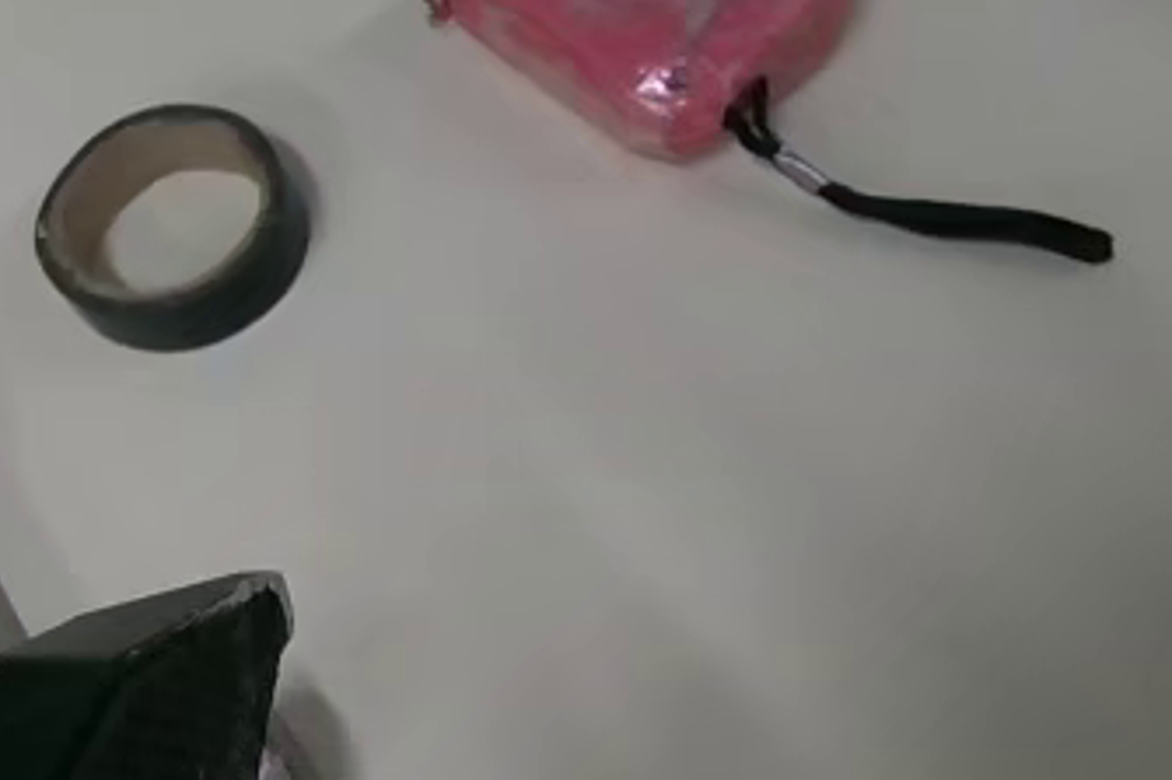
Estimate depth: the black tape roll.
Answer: about 23.7 cm
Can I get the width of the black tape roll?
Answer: about 4.1 cm
